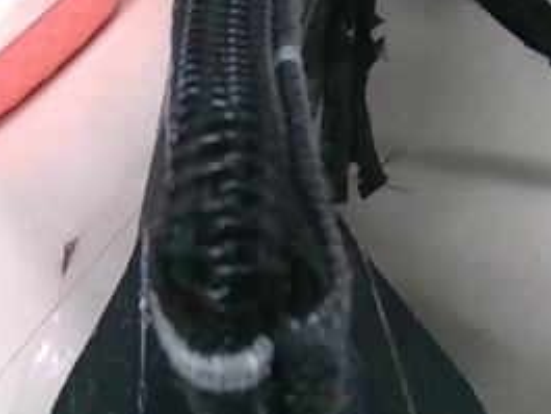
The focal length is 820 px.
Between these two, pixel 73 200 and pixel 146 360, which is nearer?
pixel 146 360

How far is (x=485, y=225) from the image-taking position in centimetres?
15.9

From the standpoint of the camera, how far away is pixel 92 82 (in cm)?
35.3

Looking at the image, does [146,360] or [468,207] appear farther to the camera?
[468,207]

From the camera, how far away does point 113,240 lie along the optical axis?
249 millimetres

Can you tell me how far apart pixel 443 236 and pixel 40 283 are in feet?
0.48

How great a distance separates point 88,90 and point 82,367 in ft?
0.97

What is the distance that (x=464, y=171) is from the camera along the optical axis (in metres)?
0.17

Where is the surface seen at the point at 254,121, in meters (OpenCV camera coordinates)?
(-0.002, -0.007, 0.064)

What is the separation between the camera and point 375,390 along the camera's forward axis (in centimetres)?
6.8

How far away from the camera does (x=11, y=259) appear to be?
287mm

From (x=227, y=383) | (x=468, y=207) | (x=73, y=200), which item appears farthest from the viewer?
(x=73, y=200)

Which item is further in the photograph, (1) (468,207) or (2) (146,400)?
(1) (468,207)

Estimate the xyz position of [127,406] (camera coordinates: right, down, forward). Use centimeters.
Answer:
(-1.2, 1.6, 6.6)

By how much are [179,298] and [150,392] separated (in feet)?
0.04

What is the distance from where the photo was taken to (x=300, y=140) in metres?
0.07

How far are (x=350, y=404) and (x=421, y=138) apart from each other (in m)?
0.13

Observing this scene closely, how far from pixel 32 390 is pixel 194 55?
176 mm

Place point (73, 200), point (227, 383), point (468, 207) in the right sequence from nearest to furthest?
point (227, 383)
point (468, 207)
point (73, 200)

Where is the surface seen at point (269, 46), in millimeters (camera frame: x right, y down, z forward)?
(-1, -13, 69)

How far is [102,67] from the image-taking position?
0.36 metres

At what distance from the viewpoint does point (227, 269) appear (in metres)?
0.06
